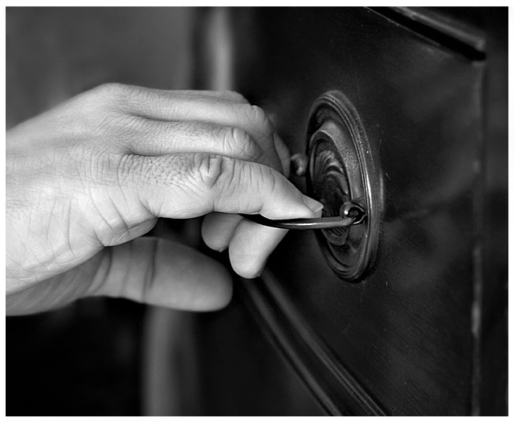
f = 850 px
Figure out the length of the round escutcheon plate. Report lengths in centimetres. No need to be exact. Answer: 7 centimeters
